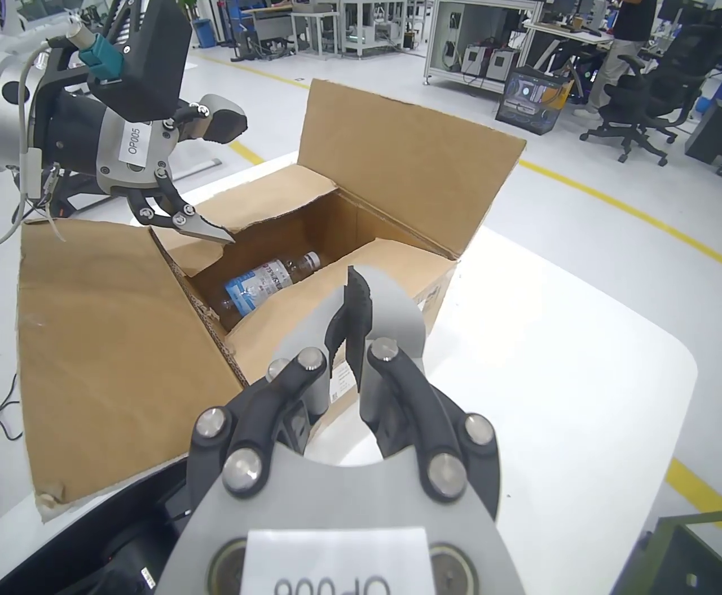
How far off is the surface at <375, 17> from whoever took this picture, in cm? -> 382 centimeters.
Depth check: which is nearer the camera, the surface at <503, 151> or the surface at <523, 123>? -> The surface at <503, 151>.
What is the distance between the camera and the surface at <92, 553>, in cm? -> 48 centimeters.
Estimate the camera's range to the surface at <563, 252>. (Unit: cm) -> 132 centimeters.
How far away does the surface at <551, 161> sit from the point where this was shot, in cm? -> 187 centimeters.
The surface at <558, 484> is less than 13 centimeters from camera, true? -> No.
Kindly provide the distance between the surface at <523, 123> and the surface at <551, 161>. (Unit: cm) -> 58 centimeters.
